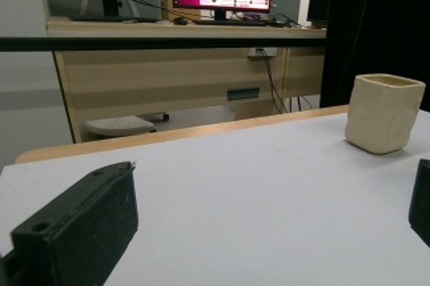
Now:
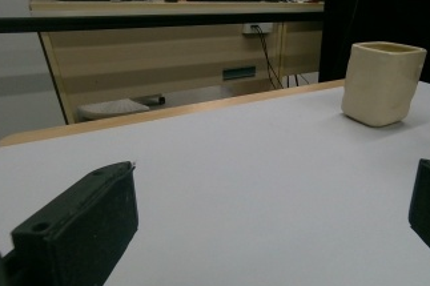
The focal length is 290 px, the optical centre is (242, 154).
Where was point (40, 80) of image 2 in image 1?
[51, 95]
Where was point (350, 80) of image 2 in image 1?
[353, 109]
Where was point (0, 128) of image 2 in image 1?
[8, 141]
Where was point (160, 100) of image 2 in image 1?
[164, 117]
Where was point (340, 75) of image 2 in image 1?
[341, 100]
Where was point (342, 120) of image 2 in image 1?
[345, 146]
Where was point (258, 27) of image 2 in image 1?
[263, 50]
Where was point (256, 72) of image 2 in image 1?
[259, 93]
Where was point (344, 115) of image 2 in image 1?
[347, 141]
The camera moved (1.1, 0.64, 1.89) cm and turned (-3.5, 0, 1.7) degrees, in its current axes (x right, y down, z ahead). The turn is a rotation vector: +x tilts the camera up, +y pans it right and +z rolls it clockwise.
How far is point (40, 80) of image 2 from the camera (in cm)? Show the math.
In image 1: (51, 95)
Lens distortion: small
Without the rotation = (51, 95) rotated by (3.5, 0, -1.7) degrees = (46, 82)
Shift in x = 46 - 40 = 6 px, too small to triangulate
Depth by eye ≈ 117.9 cm
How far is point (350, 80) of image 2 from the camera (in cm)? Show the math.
In image 1: (353, 109)
Lens distortion: small
Without the rotation = (353, 109) rotated by (3.5, 0, -1.7) degrees = (353, 87)
Shift in y = 87 - 80 = 7 px, too small to triangulate
Depth by eye ≈ 42.5 cm
